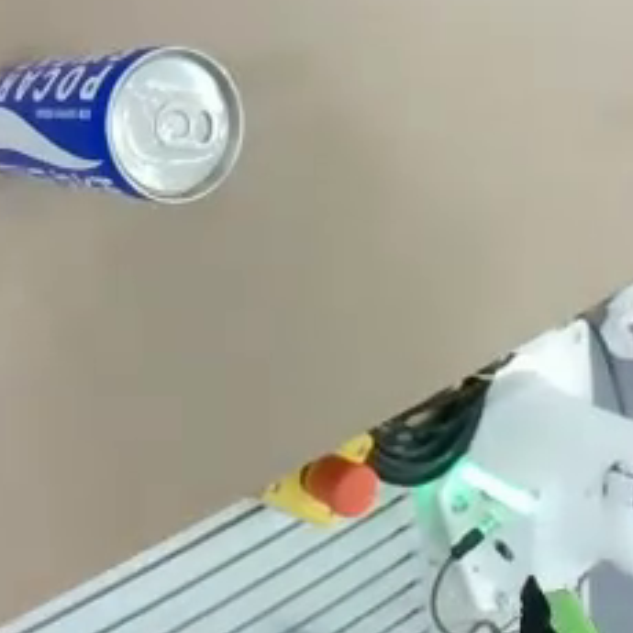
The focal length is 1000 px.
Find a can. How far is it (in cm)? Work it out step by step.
Position in the image: (111, 125)
Opposite edges: (108, 56), (108, 191)
Size in pixels = 191 - 56 = 135 px
Actual size: about 4.5 cm
Depth = focal length * actual size / size in pixels = 1000 * 4.5 / 135 = 33.3 cm
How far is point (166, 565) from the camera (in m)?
0.690
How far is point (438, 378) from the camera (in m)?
0.602
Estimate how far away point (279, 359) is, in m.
0.533
